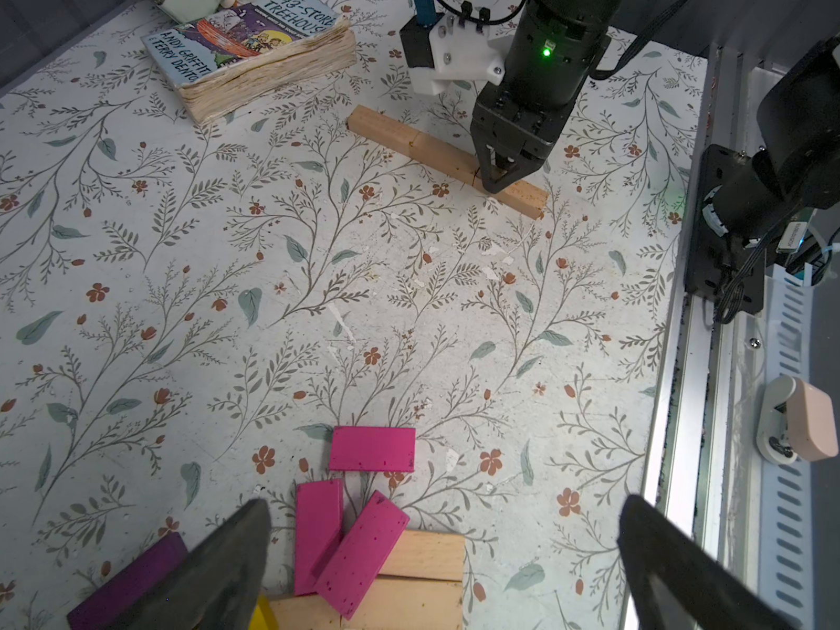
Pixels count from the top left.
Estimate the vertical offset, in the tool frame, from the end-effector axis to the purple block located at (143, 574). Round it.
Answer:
Down by 14 centimeters.
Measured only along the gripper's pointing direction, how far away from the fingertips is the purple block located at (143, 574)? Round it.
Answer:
6 centimeters.
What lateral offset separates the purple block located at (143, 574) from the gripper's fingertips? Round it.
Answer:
Left by 18 centimeters.
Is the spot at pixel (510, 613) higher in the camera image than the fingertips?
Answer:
No.
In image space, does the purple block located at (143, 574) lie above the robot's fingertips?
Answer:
No.
